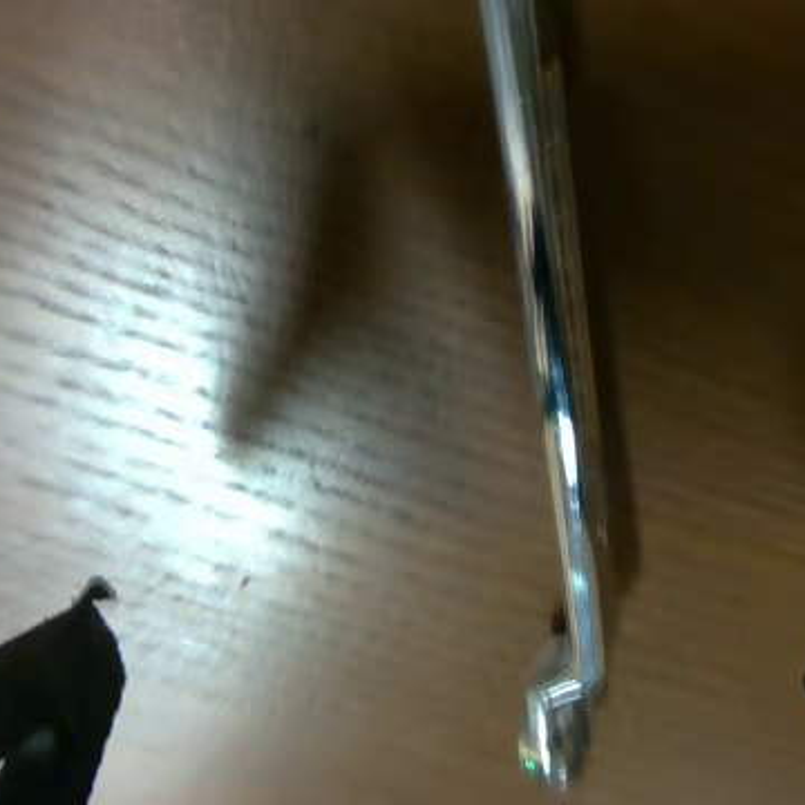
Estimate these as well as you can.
how far sideways is the wrench at (x=566, y=414) from the tool tip
[cm] Answer: right: 1.7 centimetres
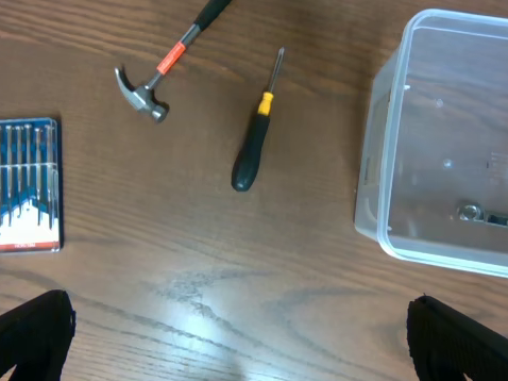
how far sideways is the hammer at (x=138, y=95) from the tool tip
[cm] Answer: left: 10.3 centimetres
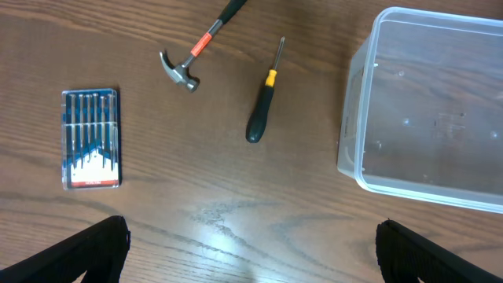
how far sideways is the screwdriver at (x=257, y=123) from the tool tip
[cm] Answer: right: 0.5 centimetres
